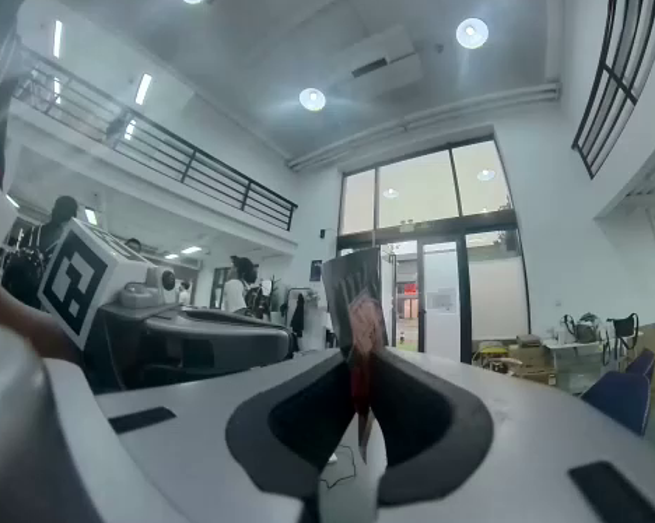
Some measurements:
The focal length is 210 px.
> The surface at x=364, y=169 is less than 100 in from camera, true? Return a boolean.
False
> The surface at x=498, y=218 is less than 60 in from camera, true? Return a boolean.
False
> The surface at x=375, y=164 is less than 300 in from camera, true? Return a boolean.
True
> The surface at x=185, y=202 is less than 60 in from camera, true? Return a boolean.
False
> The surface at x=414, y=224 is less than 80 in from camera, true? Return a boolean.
False
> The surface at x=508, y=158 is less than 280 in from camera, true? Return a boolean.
True
